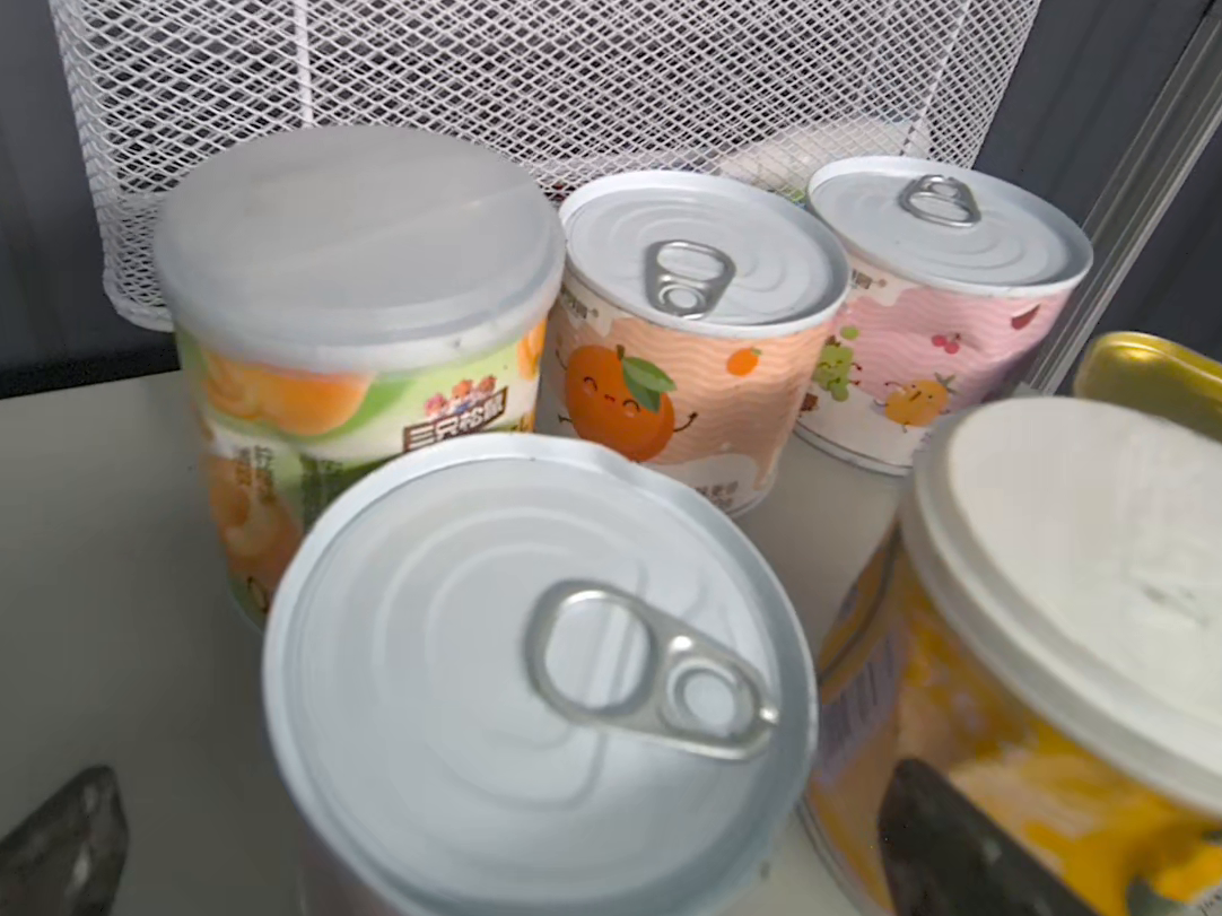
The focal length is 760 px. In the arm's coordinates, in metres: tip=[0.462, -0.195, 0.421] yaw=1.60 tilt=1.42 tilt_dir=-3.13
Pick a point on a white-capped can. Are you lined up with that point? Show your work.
White-capped can: pixel (538, 669)
Spot straight below the gripper: (492, 809)
Offset right in the image ≈ 0.005 m
Offset up in the image ≈ 0.015 m
Image right, in the arm's axes = (cos(yaw), sin(yaw)) = (cos(1.60), sin(1.60)) = (-0.029, 1.000)
Image up, in the arm's axes = (-sin(yaw), cos(yaw)) = (-1.000, -0.029)
Move = offset right × image right + offset up × image up = 0.005 × (-0.029, 1.000) + 0.015 × (-1.000, -0.029) = (-0.015, 0.005) m
Goal = tip + move = (0.462, -0.195) + (-0.015, 0.005) = (0.447, -0.190) m
Distance to move = √((-0.015)² + 0.005²) = 0.016 m
Lined up (within 0.02 m)? 0.016 < 0.02, so yes
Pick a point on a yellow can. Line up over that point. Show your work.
Yellow can: pixel (1118, 631)
Spot straight below the gripper: (492, 809)
Offset right in the image ≈ 0.078 m
Offset up in the image ≈ 0.013 m
Image right, in the arm's axes = (cos(yaw), sin(yaw)) = (cos(1.60), sin(1.60)) = (-0.029, 1.000)
Image up, in the arm's axes = (-sin(yaw), cos(yaw)) = (-1.000, -0.029)
Move = offset right × image right + offset up × image up = 0.078 × (-0.029, 1.000) + 0.013 × (-1.000, -0.029) = (-0.015, 0.078) m
Goal = tip + move = (0.462, -0.195) + (-0.015, 0.078) = (0.447, -0.117) m
Distance to move = √((-0.015)² + 0.078²) = 0.079 m
Lined up already (within 0.02 m)? 0.079 ≥ 0.02, so no
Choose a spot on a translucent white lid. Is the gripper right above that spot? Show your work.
Translucent white lid: pixel (350, 245)
Spot straight below the gripper: (492, 809)
Offset right in the image ≈ -0.027 m
Offset up in the image ≈ 0.073 m
Image right, in the arm's axes = (cos(yaw), sin(yaw)) = (cos(1.60), sin(1.60)) = (-0.029, 1.000)
Image up, in the arm's axes = (-sin(yaw), cos(yaw)) = (-1.000, -0.029)
Move = offset right × image right + offset up × image up = -0.027 × (-0.029, 1.000) + 0.073 × (-1.000, -0.029) = (-0.072, -0.029) m
Goal = tip + move = (0.462, -0.195) + (-0.072, -0.029) = (0.390, -0.224) m
Distance to move = √((-0.072)² + (-0.029)²) = 0.078 m
Lined up (within 0.02 m)? 0.078 ≥ 0.02, so no
